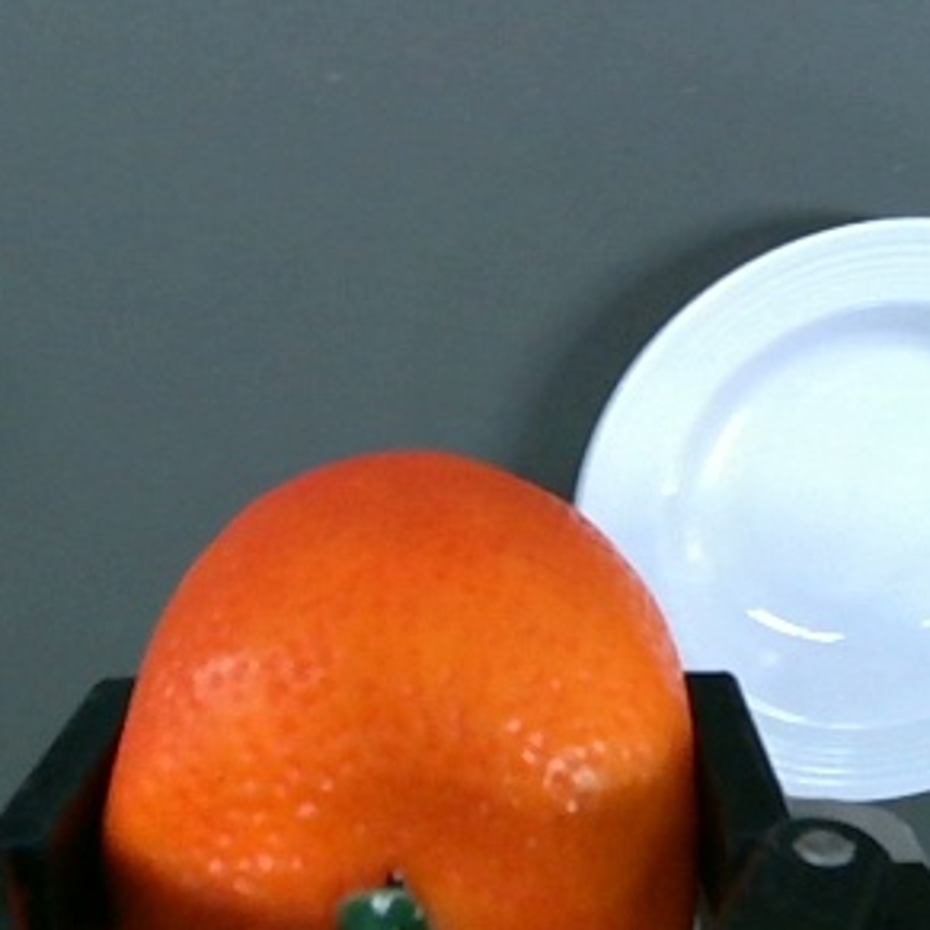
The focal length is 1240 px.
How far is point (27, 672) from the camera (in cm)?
45.3
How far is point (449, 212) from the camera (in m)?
0.424
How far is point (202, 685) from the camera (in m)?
0.125
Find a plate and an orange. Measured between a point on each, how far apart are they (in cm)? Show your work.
Plate: at (890, 474), depth: about 45.5 cm
Orange: at (401, 810), depth: about 11.8 cm
Gap across the image: about 15.4 cm
Depth gap = 45.5 - 11.8 = 33.7 cm
Total distance = sqrt(gap across the image^2 + depth gap^2) = sqrt(15.4^2 + 33.7^2) = 37.1 cm
